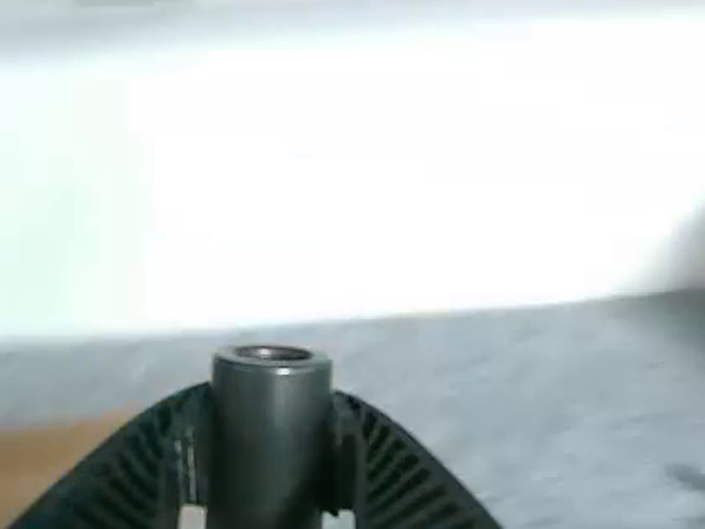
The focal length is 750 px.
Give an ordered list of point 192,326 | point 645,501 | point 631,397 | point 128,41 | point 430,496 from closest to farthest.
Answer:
1. point 430,496
2. point 128,41
3. point 645,501
4. point 631,397
5. point 192,326

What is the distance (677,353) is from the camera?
1.616 ft

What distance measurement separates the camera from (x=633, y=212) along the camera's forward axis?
0.481 m

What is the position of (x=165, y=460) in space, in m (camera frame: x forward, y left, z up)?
(0.103, 0.026, -0.027)

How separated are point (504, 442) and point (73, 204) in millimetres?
292

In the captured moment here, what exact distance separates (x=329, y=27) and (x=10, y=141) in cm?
18.8

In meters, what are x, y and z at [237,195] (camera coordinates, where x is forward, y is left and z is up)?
(0.450, 0.069, 0.041)

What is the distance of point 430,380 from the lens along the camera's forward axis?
48.7cm

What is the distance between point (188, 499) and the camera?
0.112m

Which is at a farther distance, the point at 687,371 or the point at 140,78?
the point at 687,371

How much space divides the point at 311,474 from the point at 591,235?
1.334 ft

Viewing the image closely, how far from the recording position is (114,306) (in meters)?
0.507

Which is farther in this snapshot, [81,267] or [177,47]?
[81,267]

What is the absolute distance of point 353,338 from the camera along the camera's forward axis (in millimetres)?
514

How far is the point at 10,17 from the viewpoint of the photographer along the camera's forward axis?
0.367m

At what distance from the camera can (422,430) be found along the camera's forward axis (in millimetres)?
460

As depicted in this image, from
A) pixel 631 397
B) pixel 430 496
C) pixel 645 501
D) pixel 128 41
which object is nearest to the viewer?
pixel 430 496

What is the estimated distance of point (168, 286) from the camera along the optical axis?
0.496m

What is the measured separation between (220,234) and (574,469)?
250 mm

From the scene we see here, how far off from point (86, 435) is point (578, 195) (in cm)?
32.3

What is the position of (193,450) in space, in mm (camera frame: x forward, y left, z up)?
(114, 24, -28)

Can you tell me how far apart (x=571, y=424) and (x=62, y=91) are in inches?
13.61

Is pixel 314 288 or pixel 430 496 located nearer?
pixel 430 496
